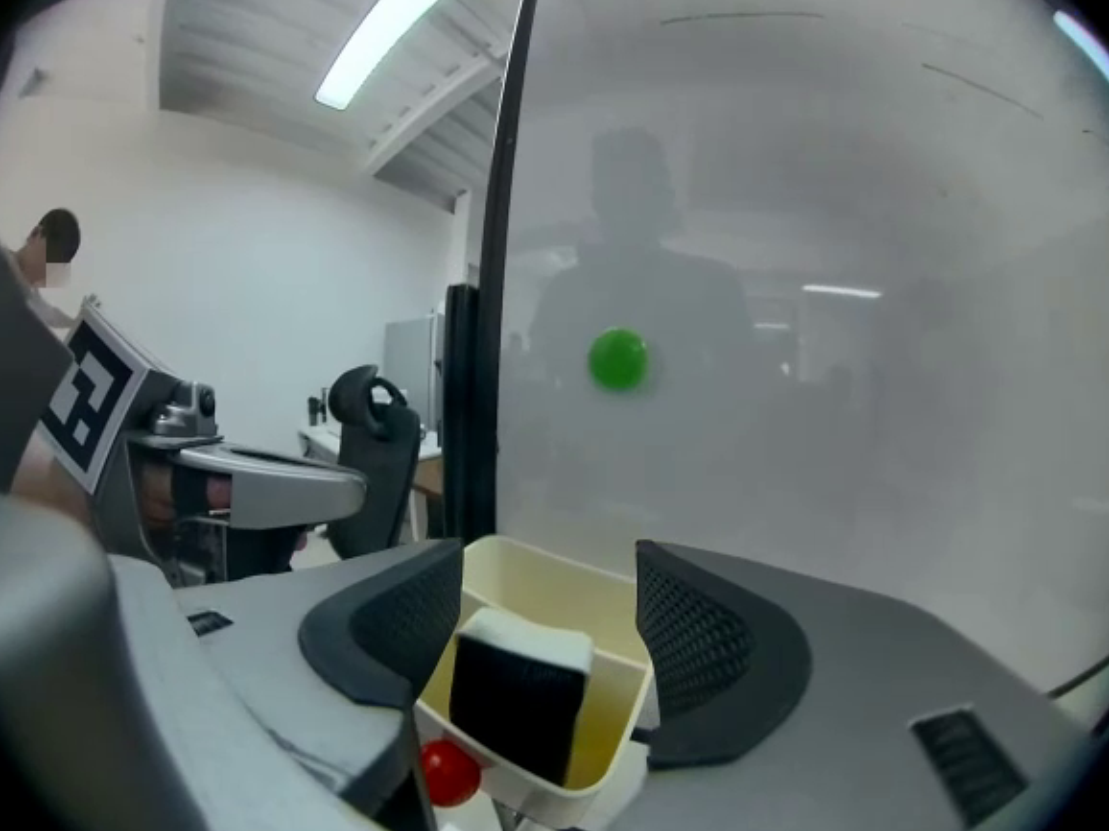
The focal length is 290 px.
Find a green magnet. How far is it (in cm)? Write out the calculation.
Pixel: (618, 356)
Opposite edges: (618, 329), (618, 390)
Apparent span = 390 − 329 = 61 px
Real span ≈ 3.0 cm
Distance from the camera = focal length × real span ÷ apparent span = 290 × 3.0 ÷ 61 = 14.3 cm
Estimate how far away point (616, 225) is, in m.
0.144
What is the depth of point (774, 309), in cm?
11.1
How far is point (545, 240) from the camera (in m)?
0.164
